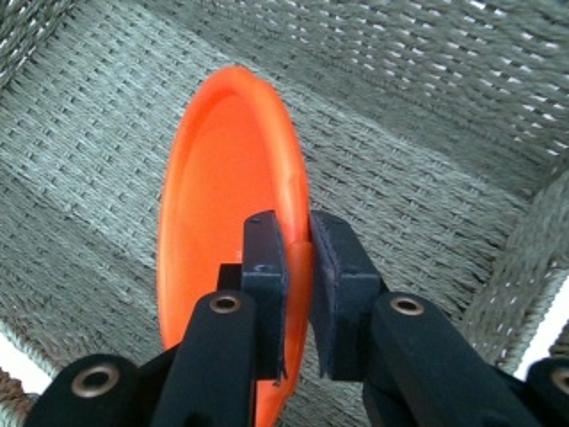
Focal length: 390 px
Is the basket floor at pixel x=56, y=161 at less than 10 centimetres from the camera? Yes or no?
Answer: No.
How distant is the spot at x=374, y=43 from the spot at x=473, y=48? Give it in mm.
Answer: 58 millimetres.
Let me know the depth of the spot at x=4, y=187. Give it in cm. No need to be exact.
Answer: 27 centimetres.
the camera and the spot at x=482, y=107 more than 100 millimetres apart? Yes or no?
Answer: Yes.
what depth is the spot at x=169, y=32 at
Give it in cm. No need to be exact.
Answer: 30 centimetres.
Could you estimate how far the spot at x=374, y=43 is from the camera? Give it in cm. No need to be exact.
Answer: 24 centimetres.
